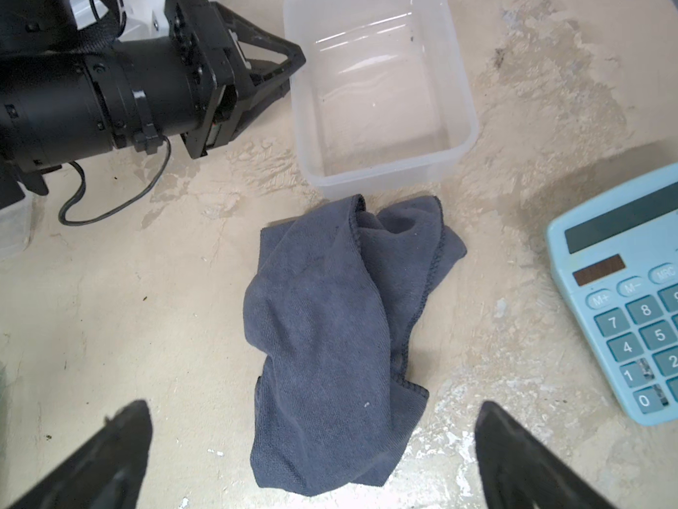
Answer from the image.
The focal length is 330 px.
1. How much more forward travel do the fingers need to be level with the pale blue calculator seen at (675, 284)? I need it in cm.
Looks like 14.0 cm.
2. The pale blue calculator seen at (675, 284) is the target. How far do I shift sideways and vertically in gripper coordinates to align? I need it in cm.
It's 25.9 cm to the right and 4.6 cm down in the gripper's frame.
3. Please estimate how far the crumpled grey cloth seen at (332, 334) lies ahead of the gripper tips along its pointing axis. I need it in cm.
The crumpled grey cloth seen at (332, 334): 13.4 cm.
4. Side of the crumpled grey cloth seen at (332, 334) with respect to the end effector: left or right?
Right!
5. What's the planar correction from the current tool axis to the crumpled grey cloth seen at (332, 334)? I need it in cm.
The sideways and vertical offset from the gripper's axis to the crumpled grey cloth seen at (332, 334) is 1.2 cm to the right and 8.6 cm down.
